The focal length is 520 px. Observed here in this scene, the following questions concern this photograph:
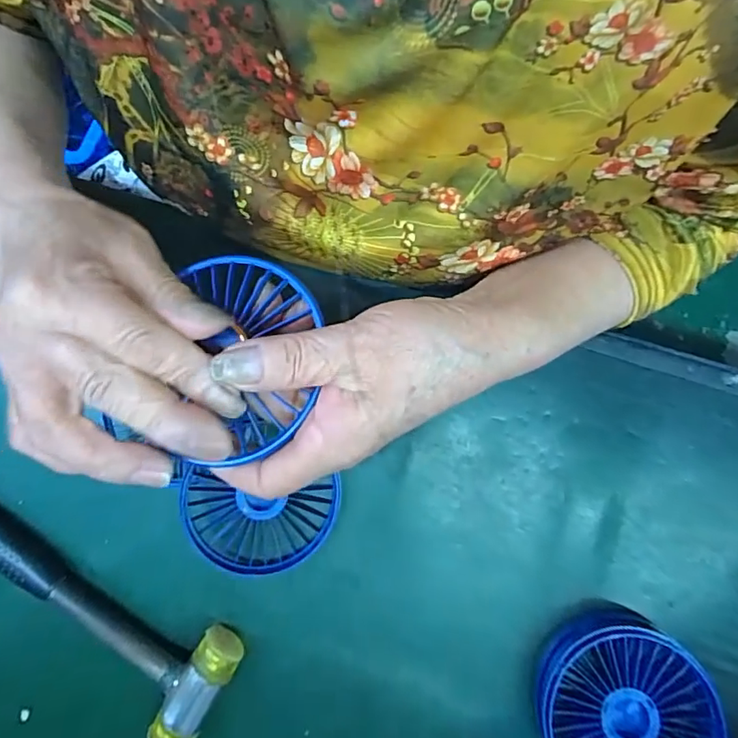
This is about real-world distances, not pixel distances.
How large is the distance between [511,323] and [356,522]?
16.8cm

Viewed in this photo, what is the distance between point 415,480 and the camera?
329 millimetres

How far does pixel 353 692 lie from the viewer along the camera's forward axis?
323 mm

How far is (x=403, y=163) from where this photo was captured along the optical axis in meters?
0.21

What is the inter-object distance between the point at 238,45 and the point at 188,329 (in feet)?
0.37

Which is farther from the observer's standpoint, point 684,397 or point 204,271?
point 684,397

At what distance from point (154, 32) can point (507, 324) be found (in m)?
0.18

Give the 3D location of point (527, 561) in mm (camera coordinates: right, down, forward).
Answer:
(90, 106, 321)

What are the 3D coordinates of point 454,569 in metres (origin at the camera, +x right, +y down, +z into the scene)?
(0.048, 0.111, 0.322)

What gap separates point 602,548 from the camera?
1.061 ft

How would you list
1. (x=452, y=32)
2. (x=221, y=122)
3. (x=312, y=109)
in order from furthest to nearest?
1. (x=221, y=122)
2. (x=312, y=109)
3. (x=452, y=32)

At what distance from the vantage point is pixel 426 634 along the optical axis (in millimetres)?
322

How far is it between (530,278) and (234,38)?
0.16 metres

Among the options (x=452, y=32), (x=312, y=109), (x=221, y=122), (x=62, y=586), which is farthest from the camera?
(x=62, y=586)

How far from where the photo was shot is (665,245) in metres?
0.26

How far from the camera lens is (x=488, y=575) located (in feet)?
1.05

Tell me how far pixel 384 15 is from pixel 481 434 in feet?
0.79

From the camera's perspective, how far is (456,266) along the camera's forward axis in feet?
0.86

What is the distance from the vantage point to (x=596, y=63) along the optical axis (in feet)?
0.54

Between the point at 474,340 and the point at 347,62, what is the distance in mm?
115

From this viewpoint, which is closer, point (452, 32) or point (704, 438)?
point (452, 32)

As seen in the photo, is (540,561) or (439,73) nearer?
(439,73)

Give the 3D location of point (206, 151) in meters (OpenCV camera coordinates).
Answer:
(-0.076, -0.101, 0.223)
